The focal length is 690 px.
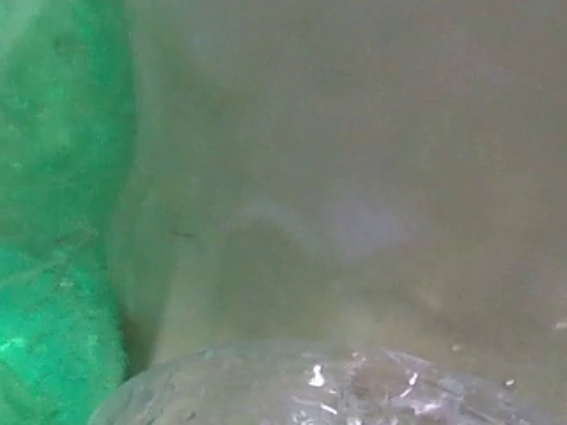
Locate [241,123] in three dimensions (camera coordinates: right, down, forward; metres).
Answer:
(-0.006, -0.012, 0.100)

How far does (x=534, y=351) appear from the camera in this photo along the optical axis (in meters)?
0.08

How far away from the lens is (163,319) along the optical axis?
4.67 inches

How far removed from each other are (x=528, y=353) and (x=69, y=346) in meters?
0.07

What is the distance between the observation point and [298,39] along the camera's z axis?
0.09m

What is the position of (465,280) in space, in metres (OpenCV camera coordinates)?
(0.023, 0.009, 0.086)

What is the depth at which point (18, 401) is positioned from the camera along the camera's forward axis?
95 mm

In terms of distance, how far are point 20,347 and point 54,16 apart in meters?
0.05

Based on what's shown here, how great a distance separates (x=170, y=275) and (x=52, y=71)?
0.04 meters

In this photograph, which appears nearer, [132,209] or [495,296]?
[495,296]

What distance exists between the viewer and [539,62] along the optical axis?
76 millimetres

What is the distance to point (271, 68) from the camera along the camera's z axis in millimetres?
96

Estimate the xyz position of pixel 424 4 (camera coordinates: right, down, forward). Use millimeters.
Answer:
(16, -24, 82)

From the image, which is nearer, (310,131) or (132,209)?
(310,131)

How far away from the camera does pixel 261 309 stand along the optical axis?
4.17 inches

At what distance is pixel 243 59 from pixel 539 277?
0.161ft

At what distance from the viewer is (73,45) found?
3.88 inches

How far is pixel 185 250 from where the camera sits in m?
0.11

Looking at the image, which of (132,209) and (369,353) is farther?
(132,209)

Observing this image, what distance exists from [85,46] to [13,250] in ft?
0.10

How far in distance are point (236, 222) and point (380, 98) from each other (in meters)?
0.03
